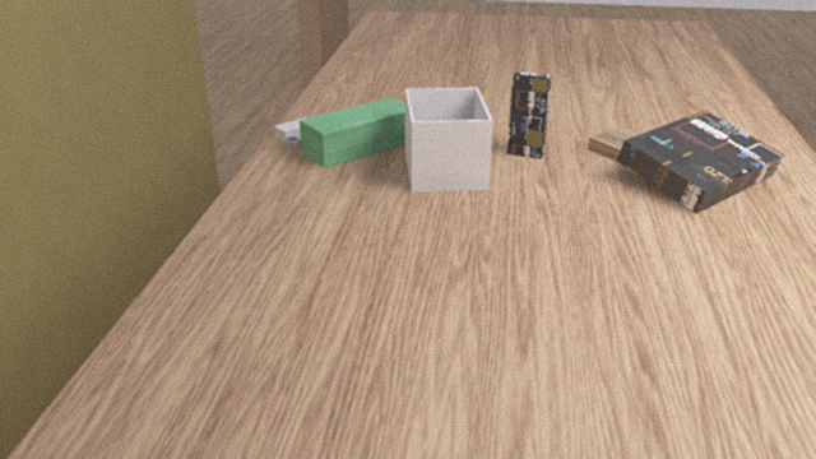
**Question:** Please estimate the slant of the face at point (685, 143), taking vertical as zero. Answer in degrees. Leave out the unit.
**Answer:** 78

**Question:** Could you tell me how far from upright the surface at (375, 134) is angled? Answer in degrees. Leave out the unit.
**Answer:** 0

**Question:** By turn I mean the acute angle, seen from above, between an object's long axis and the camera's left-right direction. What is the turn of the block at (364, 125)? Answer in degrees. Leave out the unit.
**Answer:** 37

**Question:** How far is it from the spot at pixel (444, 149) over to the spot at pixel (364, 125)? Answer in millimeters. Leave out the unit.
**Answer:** 106

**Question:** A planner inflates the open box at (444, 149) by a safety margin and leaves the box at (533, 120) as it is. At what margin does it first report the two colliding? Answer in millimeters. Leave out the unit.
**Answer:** 31

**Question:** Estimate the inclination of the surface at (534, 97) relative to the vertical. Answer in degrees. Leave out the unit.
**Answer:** 0

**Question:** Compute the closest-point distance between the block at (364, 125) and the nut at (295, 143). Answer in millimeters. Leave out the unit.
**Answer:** 13

